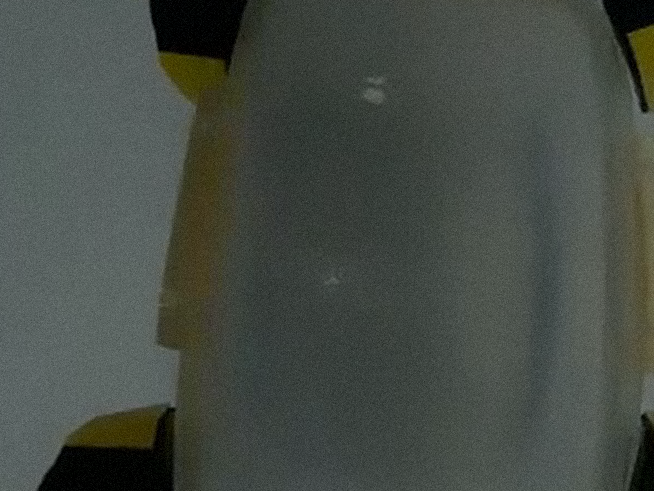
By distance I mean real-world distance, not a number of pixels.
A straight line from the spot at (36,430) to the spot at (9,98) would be 164 mm long.
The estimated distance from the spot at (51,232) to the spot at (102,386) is 70 mm.
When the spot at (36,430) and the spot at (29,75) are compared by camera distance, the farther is the spot at (29,75).
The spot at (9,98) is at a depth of 197 mm.
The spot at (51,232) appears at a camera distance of 182 mm.
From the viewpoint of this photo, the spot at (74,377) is 170 mm away.
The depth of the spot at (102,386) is 169 mm.
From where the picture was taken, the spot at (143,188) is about 183 mm away.
